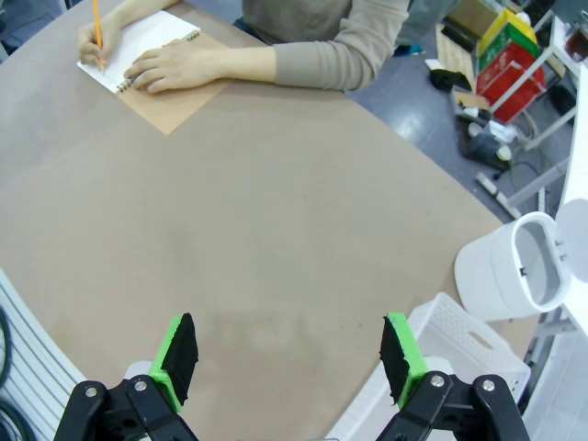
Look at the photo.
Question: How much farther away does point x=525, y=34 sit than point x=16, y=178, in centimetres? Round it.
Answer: 110

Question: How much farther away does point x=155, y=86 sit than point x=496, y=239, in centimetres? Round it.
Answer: 8

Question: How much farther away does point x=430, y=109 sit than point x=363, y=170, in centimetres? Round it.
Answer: 129

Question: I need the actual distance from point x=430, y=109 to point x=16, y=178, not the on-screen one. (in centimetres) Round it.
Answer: 198

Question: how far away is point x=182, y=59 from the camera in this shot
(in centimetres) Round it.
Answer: 46

